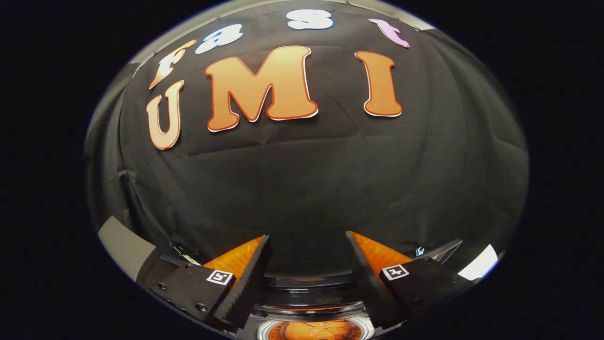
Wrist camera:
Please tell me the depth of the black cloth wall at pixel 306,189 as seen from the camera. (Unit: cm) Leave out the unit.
52.3
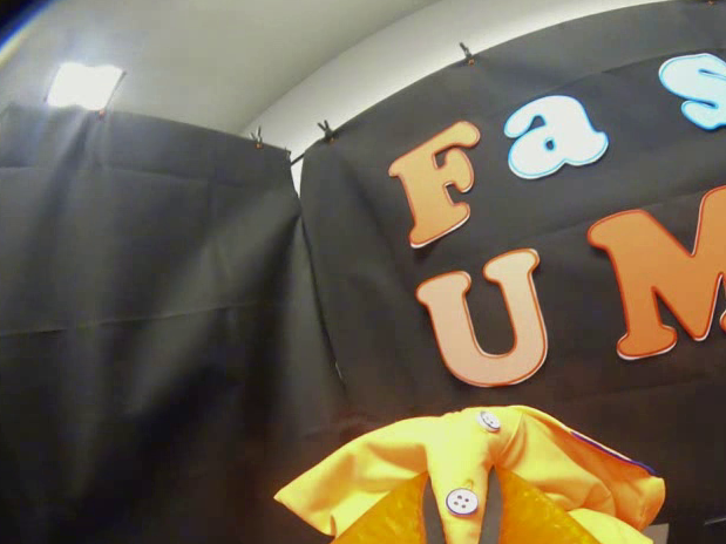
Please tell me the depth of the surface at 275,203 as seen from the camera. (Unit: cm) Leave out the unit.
150.7
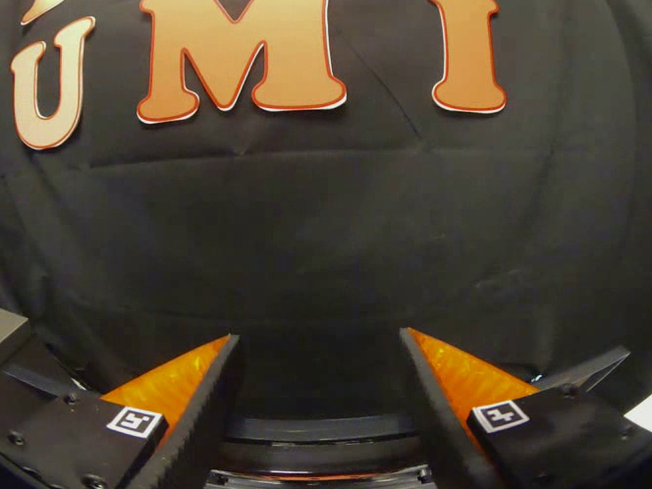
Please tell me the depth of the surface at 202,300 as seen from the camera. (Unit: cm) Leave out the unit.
61.1
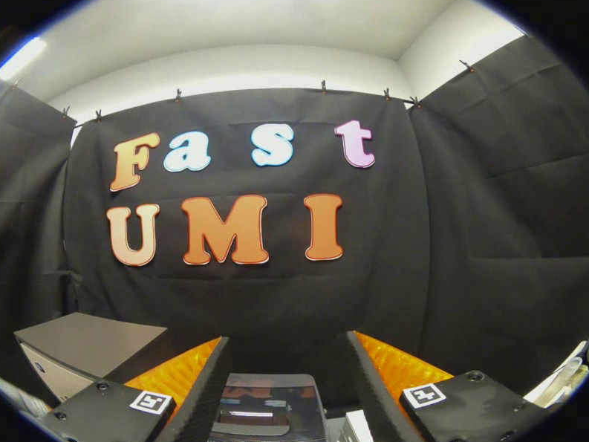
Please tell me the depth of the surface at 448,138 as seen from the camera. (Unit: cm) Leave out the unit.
110.8
